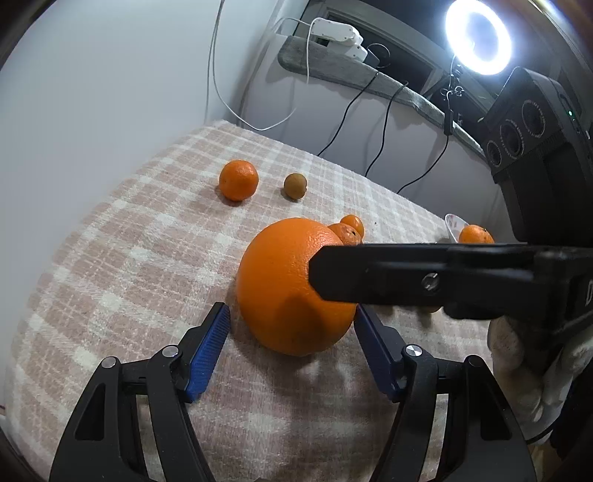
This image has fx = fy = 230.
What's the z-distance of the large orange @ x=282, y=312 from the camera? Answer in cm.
Its depth is about 9.1cm.
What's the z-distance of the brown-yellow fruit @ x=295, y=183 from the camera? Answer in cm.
Its depth is about 22.2cm.
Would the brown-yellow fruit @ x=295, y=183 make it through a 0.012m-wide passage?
No.
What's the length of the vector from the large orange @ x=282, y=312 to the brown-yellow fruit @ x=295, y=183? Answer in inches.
Approximately 6.3in.
